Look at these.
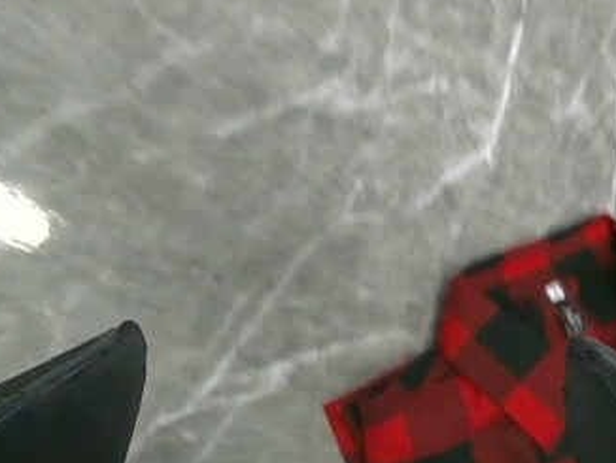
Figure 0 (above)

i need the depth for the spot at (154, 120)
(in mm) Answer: The camera sees the spot at (154, 120) at a depth of 384 mm.
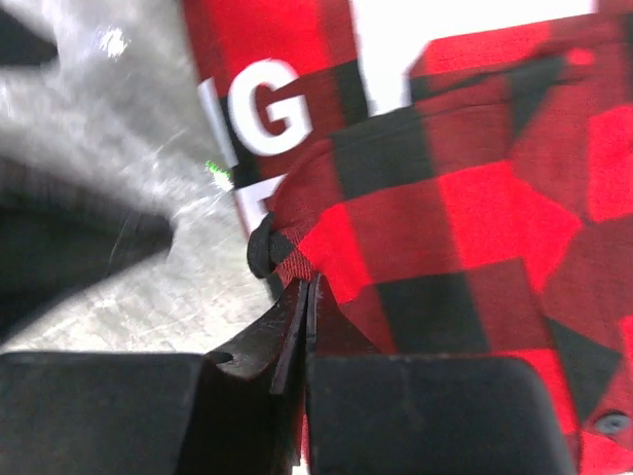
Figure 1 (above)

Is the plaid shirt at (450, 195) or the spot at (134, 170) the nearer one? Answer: Weighing the plaid shirt at (450, 195) against the spot at (134, 170) for camera distance, the nearer is the plaid shirt at (450, 195).
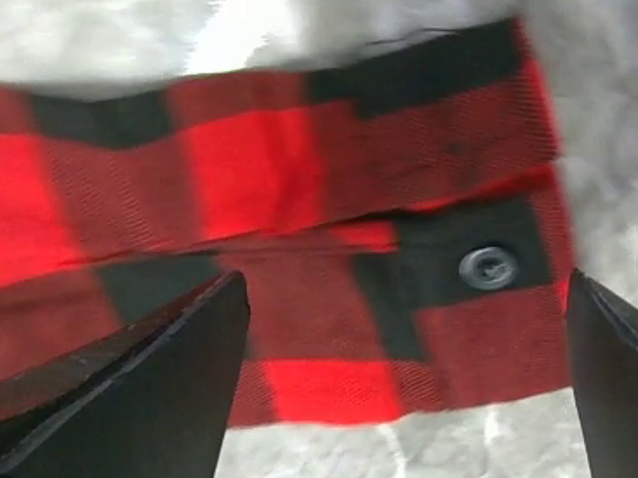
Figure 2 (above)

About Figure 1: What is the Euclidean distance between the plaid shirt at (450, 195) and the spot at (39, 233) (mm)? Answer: The spot at (39, 233) lies at a distance from the plaid shirt at (450, 195) of about 126 mm.
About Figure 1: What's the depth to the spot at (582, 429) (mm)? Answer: Seen from the camera, the spot at (582, 429) lies at a depth of 162 mm.
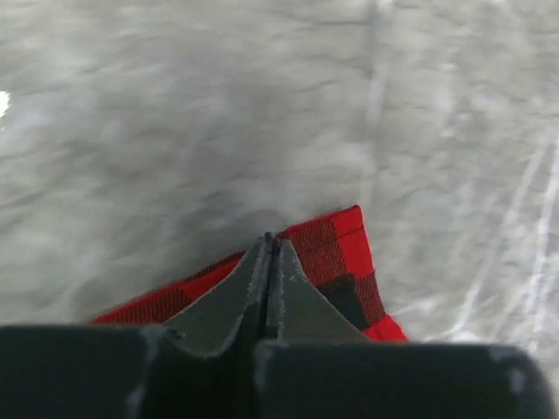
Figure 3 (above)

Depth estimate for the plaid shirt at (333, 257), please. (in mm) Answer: The estimated depth of the plaid shirt at (333, 257) from the camera is 161 mm.
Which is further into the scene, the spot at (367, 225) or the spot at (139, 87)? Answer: Given the spot at (367, 225) and the spot at (139, 87), the farther one from the lens is the spot at (367, 225).
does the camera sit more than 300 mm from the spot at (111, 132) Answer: Nope.
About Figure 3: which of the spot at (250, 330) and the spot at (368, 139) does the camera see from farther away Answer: Of the spot at (250, 330) and the spot at (368, 139), the one farther from the camera is the spot at (368, 139).
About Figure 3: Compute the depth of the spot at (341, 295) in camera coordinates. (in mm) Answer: The estimated depth of the spot at (341, 295) from the camera is 163 mm.
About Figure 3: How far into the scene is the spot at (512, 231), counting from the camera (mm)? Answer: The camera is separated from the spot at (512, 231) by 197 mm.
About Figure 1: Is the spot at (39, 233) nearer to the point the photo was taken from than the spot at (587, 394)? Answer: Yep.
